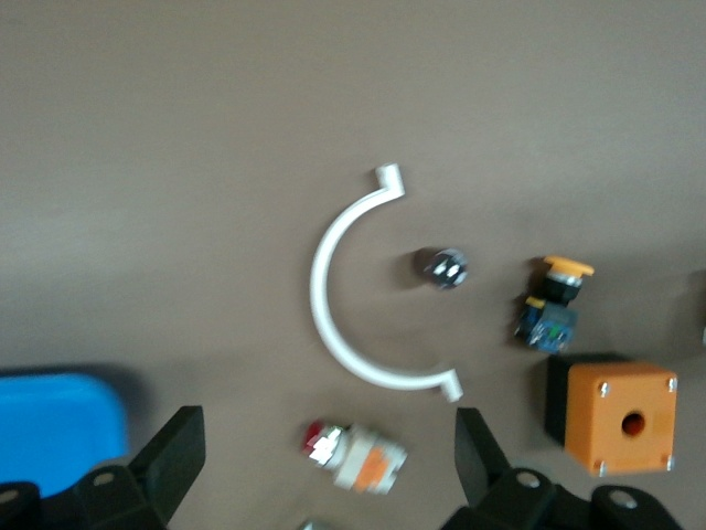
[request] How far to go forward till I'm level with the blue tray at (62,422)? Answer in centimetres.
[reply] 16.0 centimetres
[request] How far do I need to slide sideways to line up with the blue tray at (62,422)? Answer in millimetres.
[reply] left: 219 millimetres
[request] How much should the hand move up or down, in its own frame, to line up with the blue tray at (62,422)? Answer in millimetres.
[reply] down: 71 millimetres
